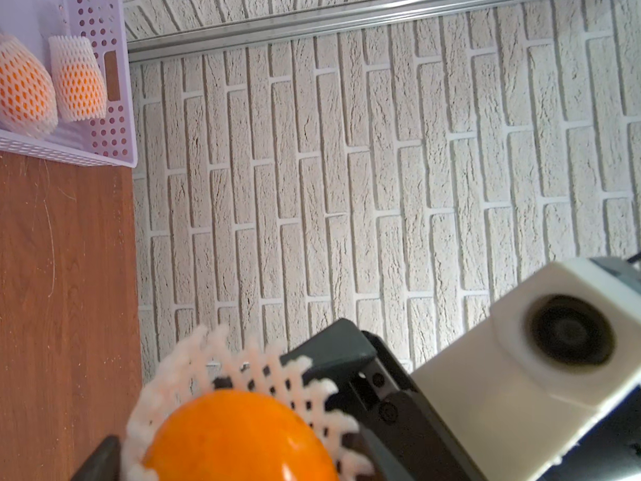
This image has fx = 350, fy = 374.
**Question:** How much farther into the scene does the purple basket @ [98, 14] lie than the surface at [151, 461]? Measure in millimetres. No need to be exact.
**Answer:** Approximately 373 mm.

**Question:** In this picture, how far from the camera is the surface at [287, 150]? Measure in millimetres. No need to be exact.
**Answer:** Somewhere near 695 mm.

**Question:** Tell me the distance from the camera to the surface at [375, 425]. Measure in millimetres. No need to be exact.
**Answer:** 140 mm.

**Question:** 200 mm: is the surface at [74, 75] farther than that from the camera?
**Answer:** yes

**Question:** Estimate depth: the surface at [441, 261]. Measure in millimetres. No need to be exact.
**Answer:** I'd estimate 710 mm.

